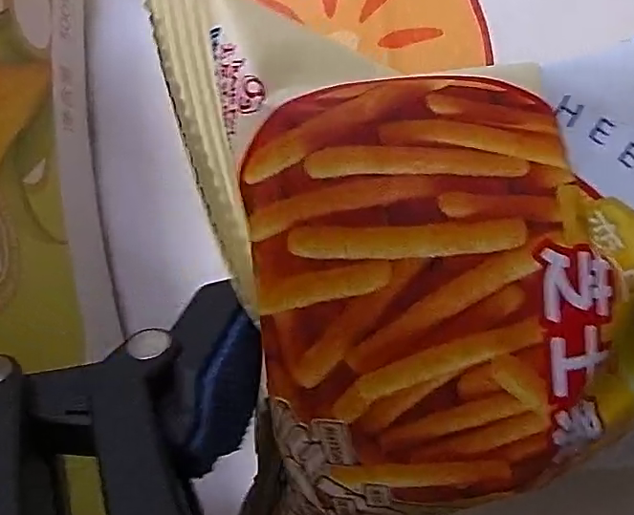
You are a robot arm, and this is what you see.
Weighing the spot at pixel [477, 512] against the spot at pixel [29, 332] for camera distance, the nearer is the spot at pixel [29, 332].
The photo places the spot at pixel [283, 158] at a depth of eight centimetres.
Of the two, the spot at pixel [95, 127] and the spot at pixel [313, 272], the farther is the spot at pixel [95, 127].
Taking depth into account, the spot at pixel [29, 332] and the spot at pixel [368, 93] are ten centimetres apart.
